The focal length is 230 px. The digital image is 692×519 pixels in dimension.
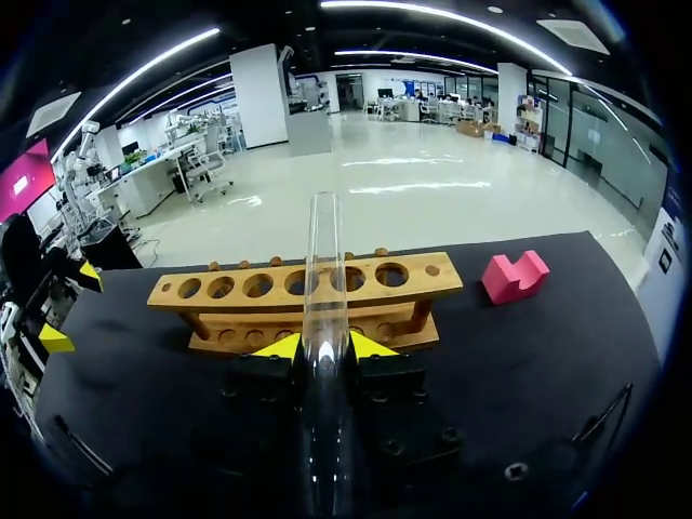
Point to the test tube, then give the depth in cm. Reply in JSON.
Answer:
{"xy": [322, 261], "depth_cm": 13.6}

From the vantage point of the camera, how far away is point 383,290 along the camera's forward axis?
13.4 cm

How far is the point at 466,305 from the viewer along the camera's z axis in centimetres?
20.8

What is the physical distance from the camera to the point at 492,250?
10.56 inches

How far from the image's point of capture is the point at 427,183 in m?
2.34

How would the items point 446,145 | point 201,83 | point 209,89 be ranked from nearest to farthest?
point 446,145, point 201,83, point 209,89

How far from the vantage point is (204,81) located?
3.91m

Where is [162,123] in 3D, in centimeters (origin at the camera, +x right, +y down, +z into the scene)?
(-453.2, -343.0, 413.0)

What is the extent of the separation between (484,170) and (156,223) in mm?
4613

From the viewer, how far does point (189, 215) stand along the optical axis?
230.2 centimetres

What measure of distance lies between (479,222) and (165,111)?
736.2 centimetres

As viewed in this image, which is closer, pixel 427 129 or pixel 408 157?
pixel 408 157

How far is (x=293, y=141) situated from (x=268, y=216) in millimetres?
1954

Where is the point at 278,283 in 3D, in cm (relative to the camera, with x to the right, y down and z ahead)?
(-3.5, 2.1, 14.7)

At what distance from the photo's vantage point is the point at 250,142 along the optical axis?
4304mm

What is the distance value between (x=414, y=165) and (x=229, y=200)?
7.873 ft

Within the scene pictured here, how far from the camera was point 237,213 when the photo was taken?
7.111 ft

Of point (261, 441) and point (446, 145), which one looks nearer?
point (261, 441)
